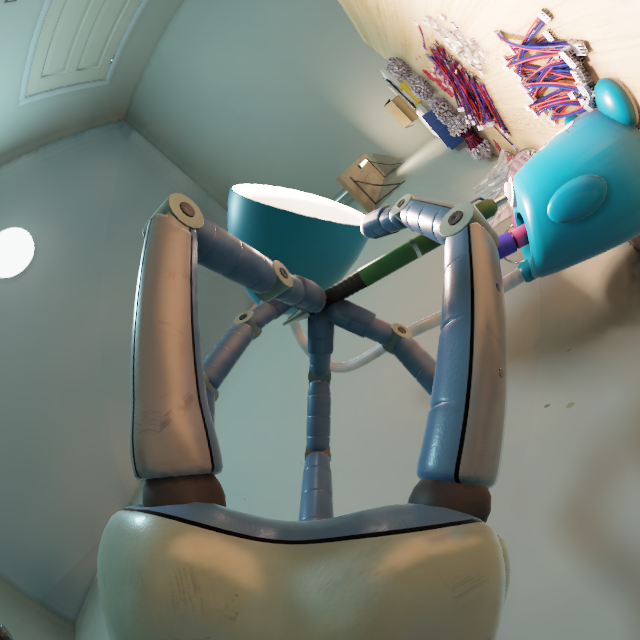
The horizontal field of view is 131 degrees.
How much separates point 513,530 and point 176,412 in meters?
0.21

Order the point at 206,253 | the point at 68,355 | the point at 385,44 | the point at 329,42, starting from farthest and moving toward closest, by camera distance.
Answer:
the point at 329,42, the point at 68,355, the point at 385,44, the point at 206,253

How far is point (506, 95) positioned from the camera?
0.740 ft

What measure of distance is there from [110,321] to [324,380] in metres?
1.71

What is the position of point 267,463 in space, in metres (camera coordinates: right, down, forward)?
(-0.087, 0.236, 0.415)

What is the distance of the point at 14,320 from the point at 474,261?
1907 mm

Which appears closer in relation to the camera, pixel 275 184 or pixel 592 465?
pixel 592 465

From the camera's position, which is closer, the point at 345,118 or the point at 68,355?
the point at 68,355

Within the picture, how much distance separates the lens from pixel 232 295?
6.792ft

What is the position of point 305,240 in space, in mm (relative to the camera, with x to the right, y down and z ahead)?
(-10, -57, 195)

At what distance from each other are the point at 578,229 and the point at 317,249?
0.18m

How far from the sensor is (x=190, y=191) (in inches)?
86.61

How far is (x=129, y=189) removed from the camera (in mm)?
1741

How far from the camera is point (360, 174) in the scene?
4.420 feet

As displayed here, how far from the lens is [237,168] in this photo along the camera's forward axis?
210.7 centimetres

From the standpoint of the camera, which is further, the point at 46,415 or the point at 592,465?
the point at 46,415

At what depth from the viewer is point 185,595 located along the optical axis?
0.69 inches

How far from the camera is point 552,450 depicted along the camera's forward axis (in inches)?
5.31

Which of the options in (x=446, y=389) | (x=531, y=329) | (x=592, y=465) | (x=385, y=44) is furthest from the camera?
(x=385, y=44)

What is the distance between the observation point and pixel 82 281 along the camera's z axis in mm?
1277

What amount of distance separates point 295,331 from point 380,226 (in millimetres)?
188

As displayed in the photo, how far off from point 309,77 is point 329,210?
78.93 inches

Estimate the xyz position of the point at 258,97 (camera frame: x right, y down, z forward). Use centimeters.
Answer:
(-47.5, -171.9, 165.1)
